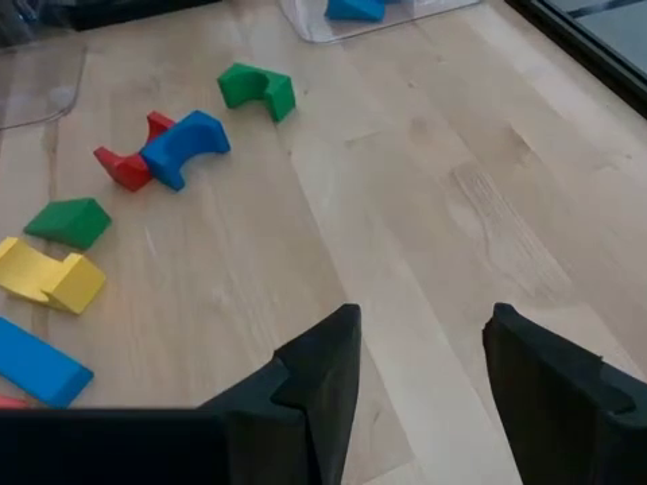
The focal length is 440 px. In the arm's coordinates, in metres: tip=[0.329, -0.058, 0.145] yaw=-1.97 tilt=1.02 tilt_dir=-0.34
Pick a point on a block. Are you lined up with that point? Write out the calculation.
Block: at (35, 365)
Spot straight below the gripper: (432, 455)
Gap right in the image ≈ -0.225 m
Gap up in the image ≈ 0.043 m
Image right, in the arm's axes = (cos(yaw), sin(yaw)) = (cos(-1.97), sin(-1.97)) = (-0.389, -0.921)
Image up, in the arm's axes = (-sin(yaw), cos(yaw)) = (0.921, -0.389)
Move = gap right × image right + gap up × image up = -0.225 × (-0.389, -0.921) + 0.043 × (0.921, -0.389) = (0.127, 0.190) m
Target = tip + move = (0.329, -0.058) + (0.127, 0.190) = (0.456, 0.132) m
Distance to move = √(0.127² + 0.190²) = 0.229 m
Lined up (within 0.02 m)? 0.229 ≥ 0.02, so no
